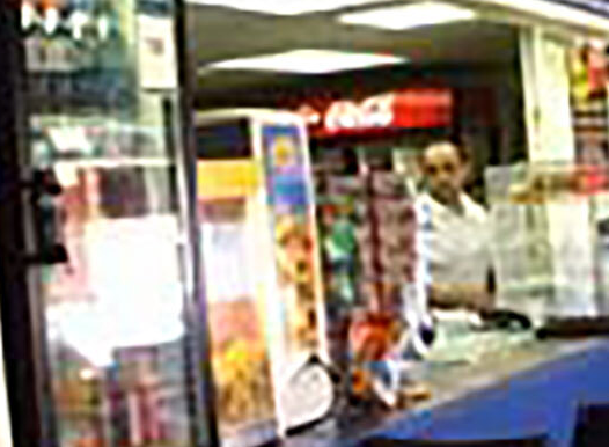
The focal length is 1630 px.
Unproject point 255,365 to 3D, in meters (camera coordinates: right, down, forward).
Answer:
(-0.10, 0.29, 3.38)

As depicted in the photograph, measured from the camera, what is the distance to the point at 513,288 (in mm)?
5576

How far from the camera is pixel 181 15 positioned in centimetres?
303

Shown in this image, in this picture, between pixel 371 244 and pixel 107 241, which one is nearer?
pixel 107 241

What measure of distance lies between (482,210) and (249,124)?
2482mm

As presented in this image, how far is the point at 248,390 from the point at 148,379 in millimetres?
444

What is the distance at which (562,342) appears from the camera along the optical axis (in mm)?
5143

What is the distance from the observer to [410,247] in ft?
13.6

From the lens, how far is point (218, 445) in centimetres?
311

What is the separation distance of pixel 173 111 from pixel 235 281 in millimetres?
529

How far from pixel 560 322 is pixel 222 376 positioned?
238 cm

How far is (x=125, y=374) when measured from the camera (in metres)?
2.86

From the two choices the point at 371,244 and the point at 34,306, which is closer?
the point at 34,306

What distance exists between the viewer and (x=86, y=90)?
2787 mm

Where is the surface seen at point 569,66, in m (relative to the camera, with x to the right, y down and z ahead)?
(1.17, -0.69, 7.19)

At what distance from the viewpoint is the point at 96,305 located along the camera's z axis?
9.21ft

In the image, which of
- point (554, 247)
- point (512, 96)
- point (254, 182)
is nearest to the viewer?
point (254, 182)

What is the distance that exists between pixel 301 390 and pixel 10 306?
3.59 ft

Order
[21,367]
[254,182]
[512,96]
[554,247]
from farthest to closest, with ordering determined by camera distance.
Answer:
[512,96] → [554,247] → [254,182] → [21,367]

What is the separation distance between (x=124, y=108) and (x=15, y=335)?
50cm

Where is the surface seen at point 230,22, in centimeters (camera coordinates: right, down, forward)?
(-31, -85, 693)

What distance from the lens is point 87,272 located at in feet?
9.16

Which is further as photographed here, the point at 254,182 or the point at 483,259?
the point at 483,259
